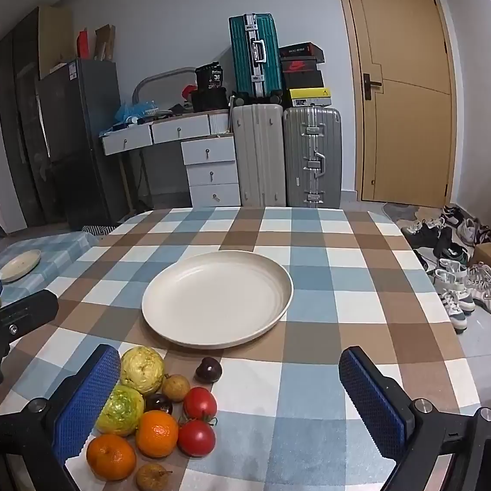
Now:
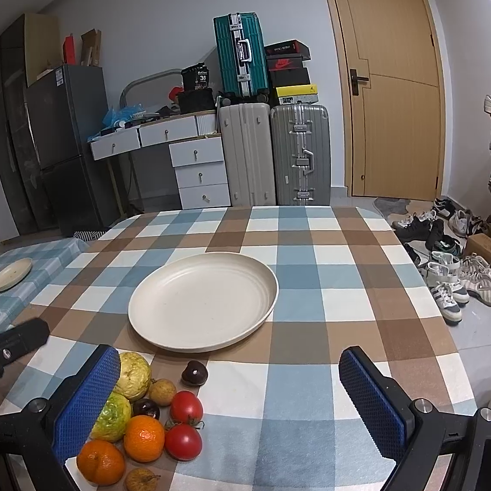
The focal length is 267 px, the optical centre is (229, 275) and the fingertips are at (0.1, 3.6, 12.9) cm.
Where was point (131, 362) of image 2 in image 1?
[146, 356]
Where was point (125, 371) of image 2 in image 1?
[138, 366]
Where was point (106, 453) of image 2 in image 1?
[117, 448]
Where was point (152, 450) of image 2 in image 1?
[164, 446]
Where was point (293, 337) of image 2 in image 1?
[307, 337]
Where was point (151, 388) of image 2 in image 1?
[165, 384]
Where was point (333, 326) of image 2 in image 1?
[345, 328]
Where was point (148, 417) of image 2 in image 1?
[161, 412]
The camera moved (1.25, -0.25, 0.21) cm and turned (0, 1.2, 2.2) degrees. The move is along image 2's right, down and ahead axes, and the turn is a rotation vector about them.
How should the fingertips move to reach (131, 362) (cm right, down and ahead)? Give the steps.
Match in image 1: (146, 356)
Lens distortion: too large to triangulate
Depth by eye ≈ 25.5 cm
Right of the camera ≈ -10.2 cm
Down from the camera ≈ 9.0 cm
Offset = (right, down, depth) - fingertips = (-10.2, 9.0, 25.5) - (0.1, 3.6, 12.9) = (-10.3, 5.4, 12.6) cm
Between the fingers? no
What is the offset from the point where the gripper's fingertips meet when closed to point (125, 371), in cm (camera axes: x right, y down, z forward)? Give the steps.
Match in image 1: (138, 366)
Lens distortion: too large to triangulate
Depth by eye ≈ 24.3 cm
Right of the camera ≈ -10.6 cm
Down from the camera ≈ 9.7 cm
Offset = (right, down, depth) - fingertips = (-10.6, 9.7, 24.3) - (0.1, 3.6, 12.9) = (-10.7, 6.1, 11.4) cm
Between the fingers? no
